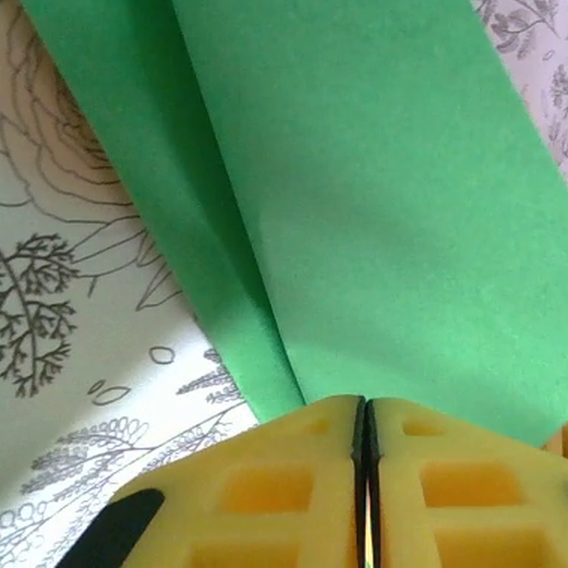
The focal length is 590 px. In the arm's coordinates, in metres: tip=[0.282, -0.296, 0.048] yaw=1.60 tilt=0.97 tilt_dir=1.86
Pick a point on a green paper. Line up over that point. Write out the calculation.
Green paper: at (435, 275)
Where the gripper would land: (238, 370)
Error right in the image ≈ 0.010 m
Error up in the image ≈ 0.023 m
Image right, in the arm's axes = (cos(yaw), sin(yaw)) = (cos(1.60), sin(1.60)) = (-0.029, 1.000)
Image up, in the arm's axes = (-sin(yaw), cos(yaw)) = (-1.000, -0.029)
Move = error right * image right + error up * image up = 0.010 * (-0.029, 1.000) + 0.023 * (-1.000, -0.029) = (-0.023, 0.009) m
Target = tip + move = (0.282, -0.296) + (-0.023, 0.009) = (0.259, -0.287) m
Length of the move = sqrt((-0.023)^2 + 0.009^2) = 0.025 m
Lined up to begin with (within 0.02 m)? 0.025 >= 0.02, so no
